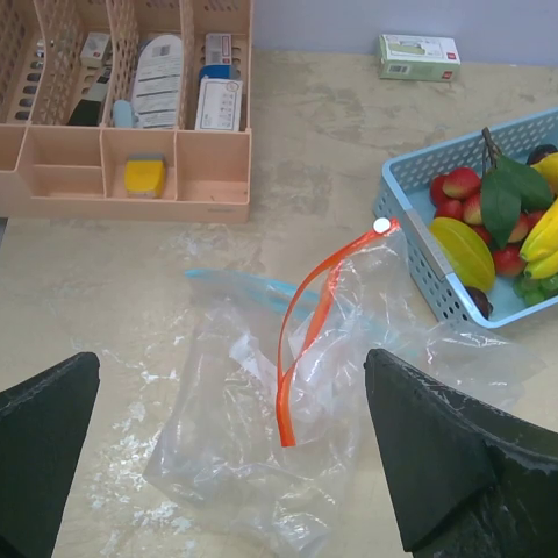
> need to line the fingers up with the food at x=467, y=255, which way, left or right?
right
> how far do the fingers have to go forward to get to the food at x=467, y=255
26.6 centimeters
